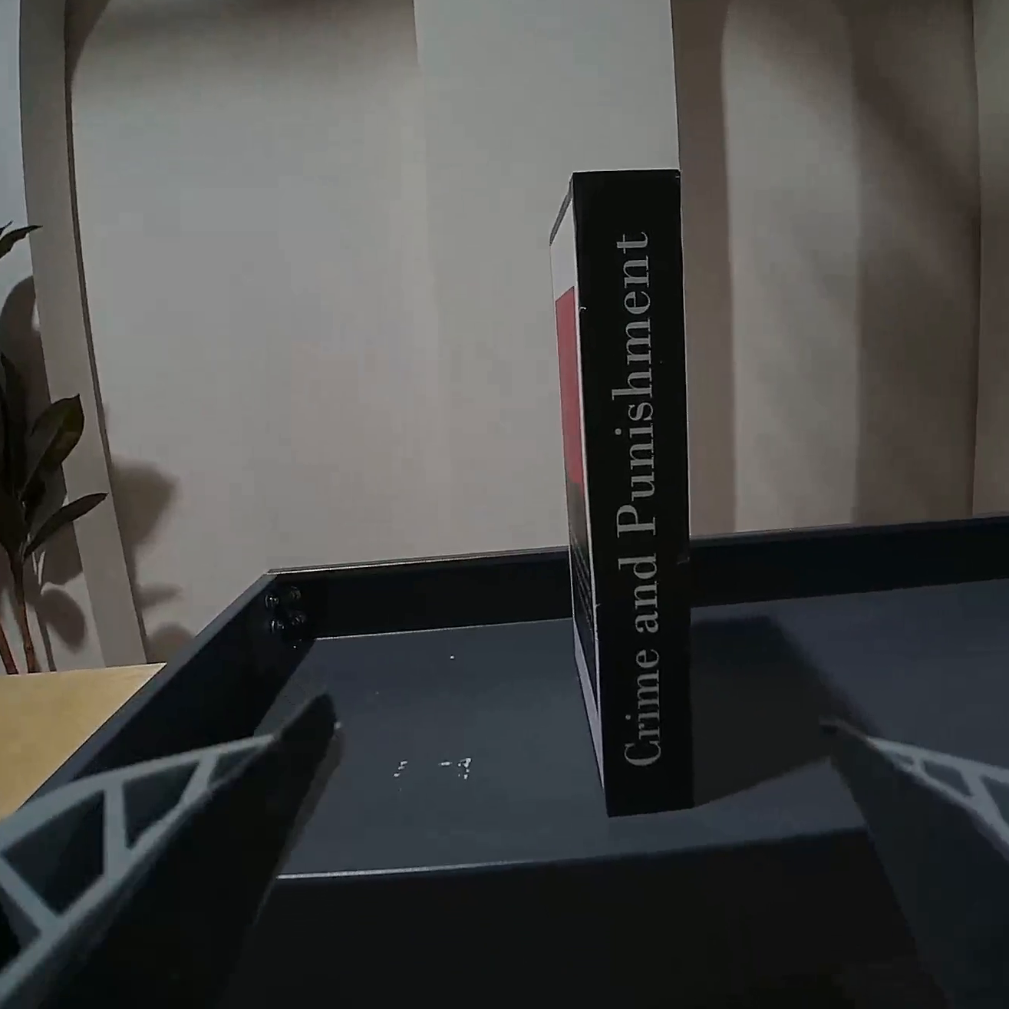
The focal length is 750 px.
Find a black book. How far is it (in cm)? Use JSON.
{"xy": [614, 243], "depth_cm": 27.2}
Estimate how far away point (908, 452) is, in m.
1.824
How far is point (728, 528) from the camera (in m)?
1.815
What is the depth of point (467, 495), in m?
1.538
